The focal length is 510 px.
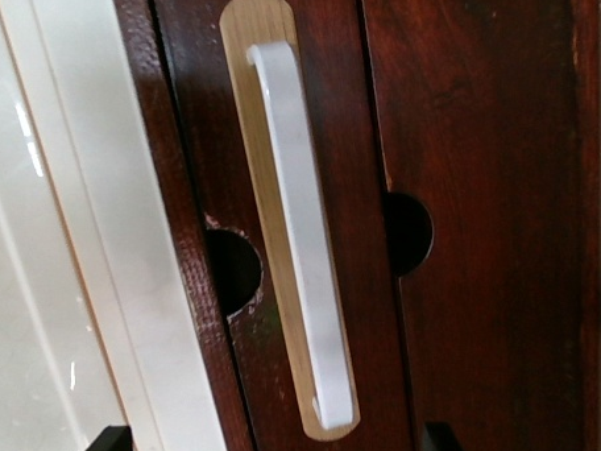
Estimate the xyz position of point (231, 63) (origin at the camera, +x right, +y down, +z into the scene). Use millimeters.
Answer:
(-27, -63, 202)

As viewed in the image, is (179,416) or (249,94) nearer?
(249,94)

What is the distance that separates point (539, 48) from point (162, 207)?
0.581 feet

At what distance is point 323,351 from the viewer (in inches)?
8.14

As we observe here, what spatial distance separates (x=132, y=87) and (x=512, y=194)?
173 millimetres

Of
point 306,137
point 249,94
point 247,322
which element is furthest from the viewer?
point 247,322

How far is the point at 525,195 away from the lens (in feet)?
0.79

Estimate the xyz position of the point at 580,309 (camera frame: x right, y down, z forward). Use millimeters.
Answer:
(147, 44, 262)

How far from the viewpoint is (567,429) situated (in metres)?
0.28

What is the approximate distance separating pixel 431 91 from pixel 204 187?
0.10 metres

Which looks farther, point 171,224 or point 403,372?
point 403,372

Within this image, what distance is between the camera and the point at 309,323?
0.665ft

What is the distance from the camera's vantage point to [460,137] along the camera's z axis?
227mm

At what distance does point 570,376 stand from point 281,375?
6.29 inches

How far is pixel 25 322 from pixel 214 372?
83mm

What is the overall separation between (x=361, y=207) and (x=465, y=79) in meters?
0.07

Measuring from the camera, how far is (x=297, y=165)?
0.609 feet

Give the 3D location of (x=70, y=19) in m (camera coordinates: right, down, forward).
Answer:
(-0.085, -0.076, 0.193)

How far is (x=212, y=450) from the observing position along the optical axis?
247mm

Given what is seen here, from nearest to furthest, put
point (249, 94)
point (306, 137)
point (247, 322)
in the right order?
1. point (306, 137)
2. point (249, 94)
3. point (247, 322)

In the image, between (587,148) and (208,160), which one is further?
(587,148)

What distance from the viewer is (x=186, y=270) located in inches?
8.73

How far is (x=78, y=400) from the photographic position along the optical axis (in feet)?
0.75
